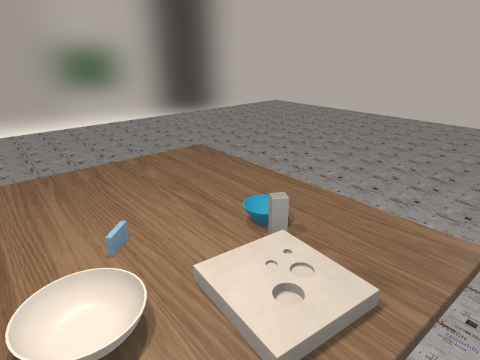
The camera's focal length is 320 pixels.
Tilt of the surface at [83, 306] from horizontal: 31°
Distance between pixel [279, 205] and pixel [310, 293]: 20.0 centimetres
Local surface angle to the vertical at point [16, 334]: 26°
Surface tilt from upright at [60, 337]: 86°
